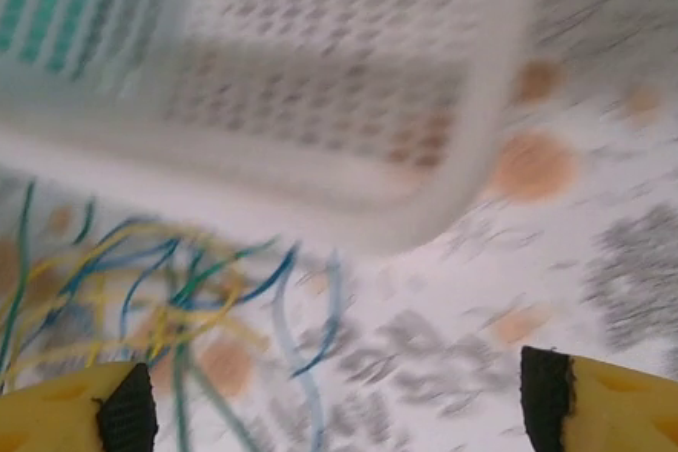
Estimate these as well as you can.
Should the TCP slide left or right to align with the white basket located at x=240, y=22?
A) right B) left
B)
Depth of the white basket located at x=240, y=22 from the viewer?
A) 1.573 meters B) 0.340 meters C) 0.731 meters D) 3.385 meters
B)
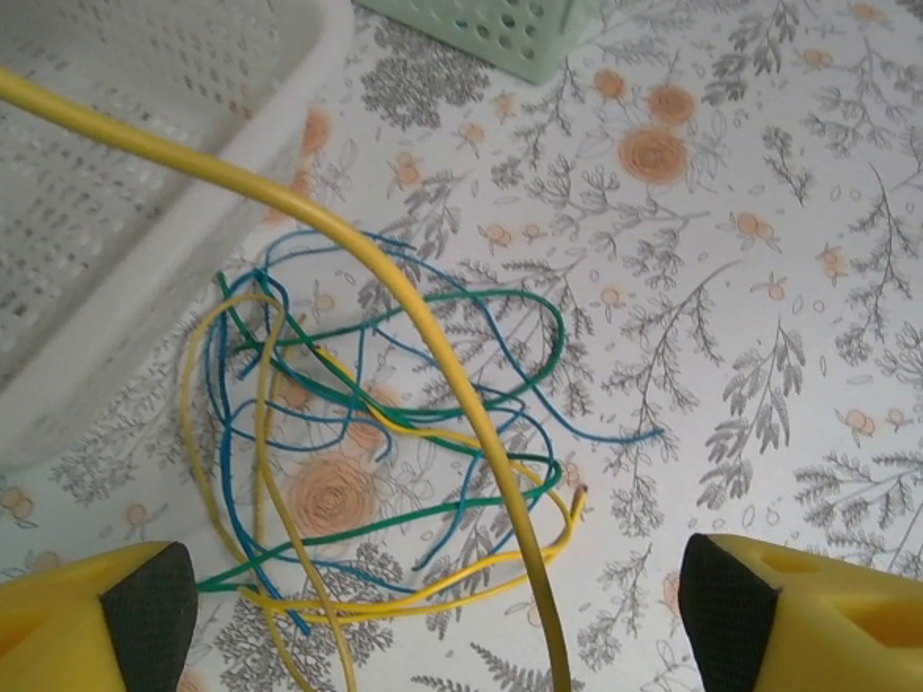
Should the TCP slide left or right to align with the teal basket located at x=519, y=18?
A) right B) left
A)
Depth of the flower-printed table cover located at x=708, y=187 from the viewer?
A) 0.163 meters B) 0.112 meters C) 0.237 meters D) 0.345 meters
D)
